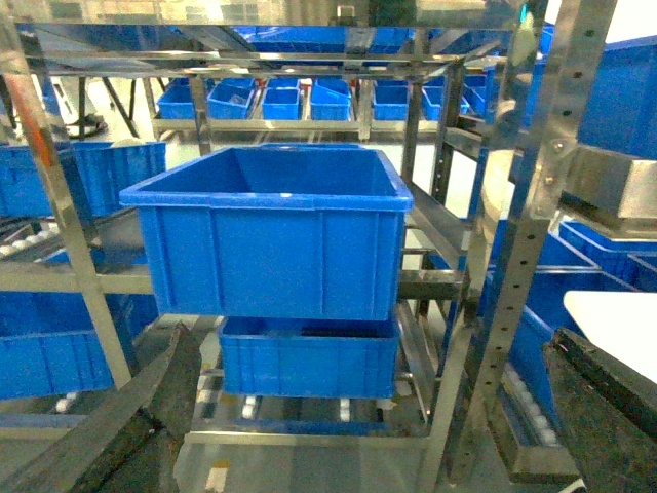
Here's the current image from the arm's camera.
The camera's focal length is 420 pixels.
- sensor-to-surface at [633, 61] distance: 0.595m
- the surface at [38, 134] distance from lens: 0.582m
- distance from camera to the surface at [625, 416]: 0.075m
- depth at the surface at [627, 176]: 0.495m
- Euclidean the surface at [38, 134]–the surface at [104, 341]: 0.389m
